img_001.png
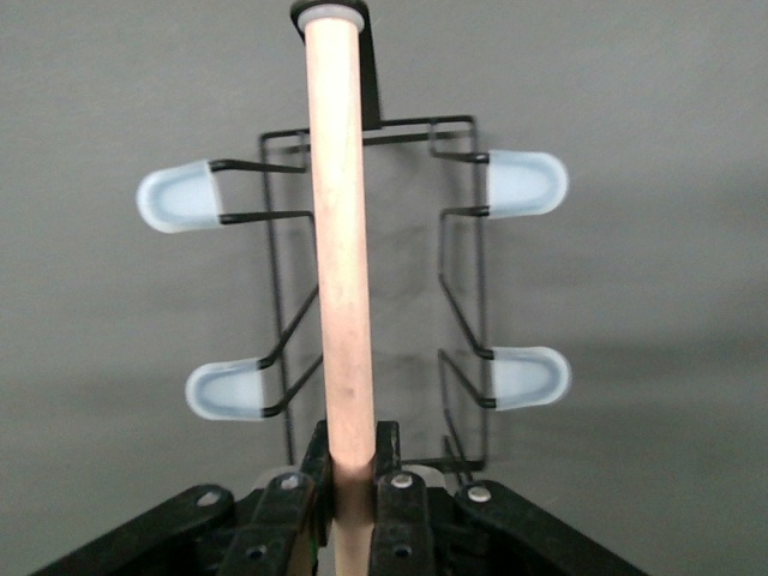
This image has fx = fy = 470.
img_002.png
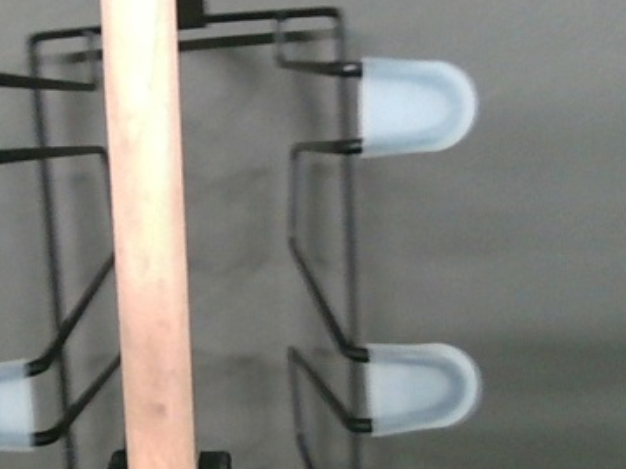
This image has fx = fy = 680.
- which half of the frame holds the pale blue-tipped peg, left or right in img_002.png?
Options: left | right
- right
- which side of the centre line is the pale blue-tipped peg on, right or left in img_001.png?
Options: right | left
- right
